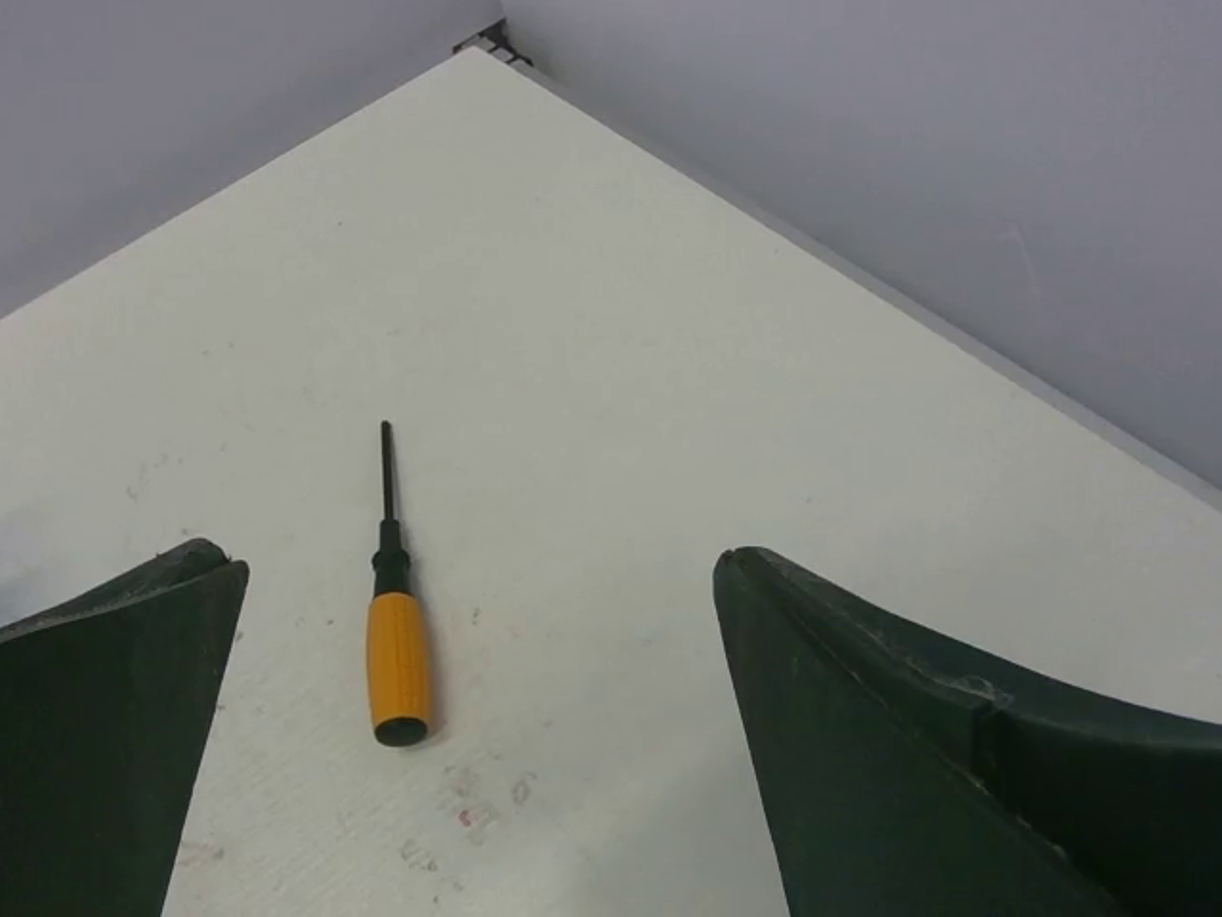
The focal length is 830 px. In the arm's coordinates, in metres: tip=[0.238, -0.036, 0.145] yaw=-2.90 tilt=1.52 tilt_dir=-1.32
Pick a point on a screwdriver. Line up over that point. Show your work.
Screwdriver: pixel (398, 648)
Spot straight below the gripper: (612, 790)
Error right in the image ≈ -0.071 m
Error up in the image ≈ 0.050 m
Image right, in the arm's axes = (cos(yaw), sin(yaw)) = (cos(-2.90), sin(-2.90)) = (-0.971, -0.239)
Image up, in the arm's axes = (-sin(yaw), cos(yaw)) = (0.239, -0.971)
Move = error right · image right + error up · image up = -0.071 · (-0.971, -0.239) + 0.050 · (0.239, -0.971) = (0.081, -0.032) m
Goal = tip + move = (0.238, -0.036) + (0.081, -0.032) = (0.319, -0.068) m
Length of the move = √(0.081² + (-0.032)²) = 0.087 m
Lined up already (within 0.02 m)? 0.087 ≥ 0.02, so no
